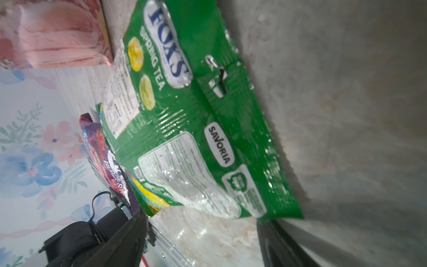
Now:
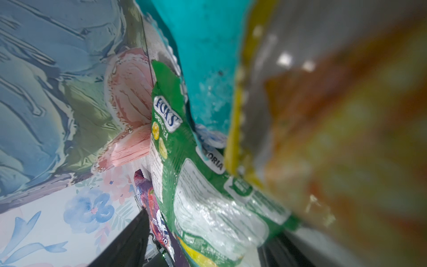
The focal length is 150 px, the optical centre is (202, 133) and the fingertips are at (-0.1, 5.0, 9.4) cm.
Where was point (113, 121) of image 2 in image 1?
out of view
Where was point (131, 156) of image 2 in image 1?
[59, 55]
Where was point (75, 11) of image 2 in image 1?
out of view
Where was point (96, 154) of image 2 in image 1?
out of view
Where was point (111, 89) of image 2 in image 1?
out of view
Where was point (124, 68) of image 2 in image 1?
out of view
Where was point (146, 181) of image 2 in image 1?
[95, 123]
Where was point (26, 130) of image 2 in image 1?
out of view
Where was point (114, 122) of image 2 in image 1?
out of view
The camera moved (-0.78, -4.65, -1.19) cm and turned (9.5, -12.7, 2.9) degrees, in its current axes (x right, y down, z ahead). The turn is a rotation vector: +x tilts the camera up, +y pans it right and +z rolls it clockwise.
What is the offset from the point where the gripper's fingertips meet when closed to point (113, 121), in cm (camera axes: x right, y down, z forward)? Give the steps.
Same point in image 1: out of view, so can't triangulate
Depth ~ 11.7 cm
Right of the camera = (x - centre x) * depth / focal length = (113 - 202) * 11.7 / 150 = -6.9 cm
Down from the camera = (y - centre y) * depth / focal length = (121 - 133) * 11.7 / 150 = -0.9 cm
Offset = (right, down, depth) - fingertips = (-6.9, -0.9, 11.7) - (-0.1, 5.0, 9.4) = (-6.8, -5.9, 2.3) cm
Between the fingers? no
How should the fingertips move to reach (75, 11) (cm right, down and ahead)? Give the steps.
Same point in image 1: out of view, so can't triangulate
Depth ~ 8.5 cm
Right of the camera ~ -7.1 cm
Down from the camera ~ -6.5 cm
Offset = (right, down, depth) - fingertips = (-7.1, -6.5, 8.5) - (-0.1, 5.0, 9.4) = (-7.0, -11.5, -0.9) cm
Between the fingers? no
